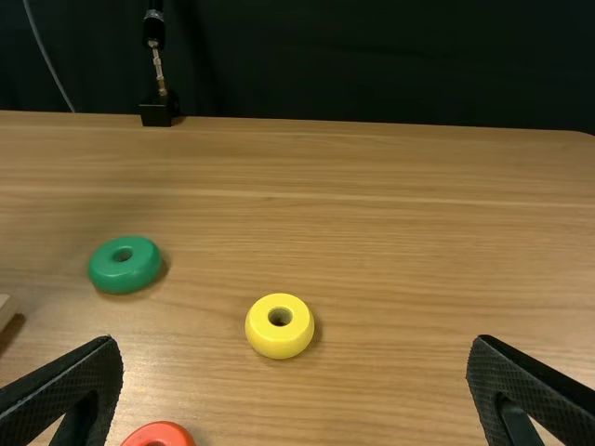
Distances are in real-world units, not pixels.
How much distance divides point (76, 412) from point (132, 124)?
1.876 ft

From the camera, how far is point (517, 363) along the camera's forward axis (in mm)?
74

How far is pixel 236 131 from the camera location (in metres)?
0.558

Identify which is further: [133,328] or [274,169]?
[274,169]

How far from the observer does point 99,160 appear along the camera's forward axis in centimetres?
47.7

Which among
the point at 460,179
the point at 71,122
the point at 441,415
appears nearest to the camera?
the point at 441,415

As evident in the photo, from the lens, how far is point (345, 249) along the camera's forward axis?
0.343m

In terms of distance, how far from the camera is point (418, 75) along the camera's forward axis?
2.037ft

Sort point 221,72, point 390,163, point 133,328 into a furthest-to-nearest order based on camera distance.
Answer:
point 221,72
point 390,163
point 133,328

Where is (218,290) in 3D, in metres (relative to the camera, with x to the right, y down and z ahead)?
(-0.060, 0.054, 0.299)

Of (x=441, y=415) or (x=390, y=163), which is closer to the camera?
(x=441, y=415)

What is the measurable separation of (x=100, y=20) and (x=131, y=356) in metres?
0.621

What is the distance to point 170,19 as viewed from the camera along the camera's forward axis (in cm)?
62.2

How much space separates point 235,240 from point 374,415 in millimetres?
196

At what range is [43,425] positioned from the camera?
0.068m

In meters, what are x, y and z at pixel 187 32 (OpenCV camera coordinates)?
(-0.184, -0.341, 0.632)

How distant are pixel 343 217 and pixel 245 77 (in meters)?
0.409

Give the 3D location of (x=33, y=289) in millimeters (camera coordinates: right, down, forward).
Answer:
(-214, 54, 296)

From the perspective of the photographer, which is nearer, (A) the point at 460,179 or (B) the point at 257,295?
(B) the point at 257,295

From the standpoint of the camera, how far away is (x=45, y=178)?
43.8 cm

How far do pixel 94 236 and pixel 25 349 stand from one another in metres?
0.127

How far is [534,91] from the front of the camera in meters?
0.609

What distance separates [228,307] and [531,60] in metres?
0.631
